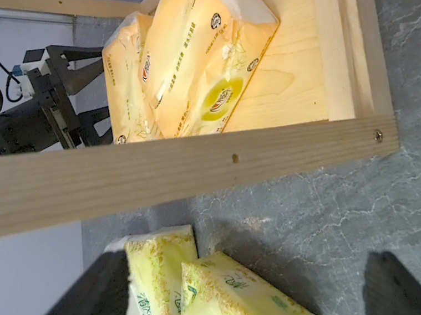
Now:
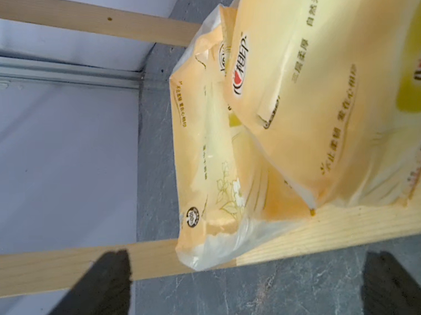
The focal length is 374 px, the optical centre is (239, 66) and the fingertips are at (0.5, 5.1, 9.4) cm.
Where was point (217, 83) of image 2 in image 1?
[134, 61]
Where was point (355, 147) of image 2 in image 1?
[187, 131]
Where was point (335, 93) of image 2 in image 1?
[182, 107]
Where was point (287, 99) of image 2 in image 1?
[165, 98]
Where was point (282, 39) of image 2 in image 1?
[166, 68]
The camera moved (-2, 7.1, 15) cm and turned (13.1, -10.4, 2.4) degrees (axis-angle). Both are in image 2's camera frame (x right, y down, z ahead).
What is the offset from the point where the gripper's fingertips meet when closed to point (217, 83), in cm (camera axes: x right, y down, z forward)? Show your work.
Match in image 1: (134, 61)
Lens distortion: small
With the camera's turn undone = (134, 61) rotated by (-13.1, 10.4, -2.4) degrees = (205, 150)
Disparity in y = 150 - 83 = 67 px
Pixels from centre = 150 - 66 = 84 px
Depth = (focal length * move down - pixels from centre * move ahead) / disparity = (374 * 7.1 - 84 * 15) / 67 = (2655.4 - 1260) / 67 = 1395.4 / 67 = 20.8 cm
Right of the camera = (x - centre x) * depth / focal length = (217 - 239) * 20.8 / 374 = -1.2 cm
Down from the camera = (y - centre y) * depth / focal length = (83 - 66) * 20.8 / 374 = 0.9 cm
From the fingertips = (right, down, depth) - fingertips = (-1.2, 0.9, 20.8) - (0.5, 5.1, 9.4) = (-1.7, -4.2, 11.4) cm
Would the fingertips close on that exact spot? no
